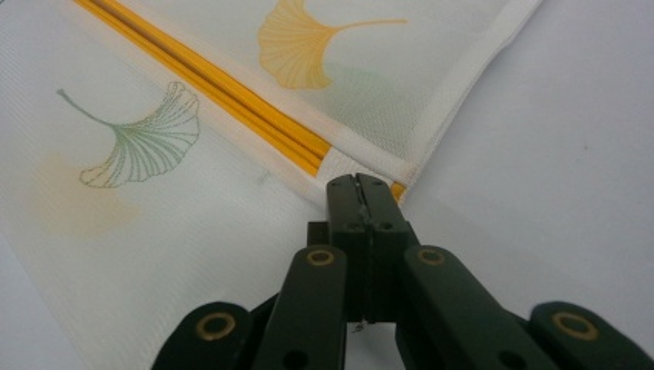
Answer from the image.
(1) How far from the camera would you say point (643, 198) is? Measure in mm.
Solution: I'd estimate 108 mm.
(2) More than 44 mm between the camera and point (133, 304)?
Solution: Yes
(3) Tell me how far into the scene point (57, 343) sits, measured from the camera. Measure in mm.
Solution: The camera is 115 mm from point (57, 343).
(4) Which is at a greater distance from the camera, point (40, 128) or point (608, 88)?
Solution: That would be point (40, 128).
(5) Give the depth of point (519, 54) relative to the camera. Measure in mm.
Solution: Estimated at 131 mm.
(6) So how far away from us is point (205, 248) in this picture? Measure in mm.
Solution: I'd say 110 mm.
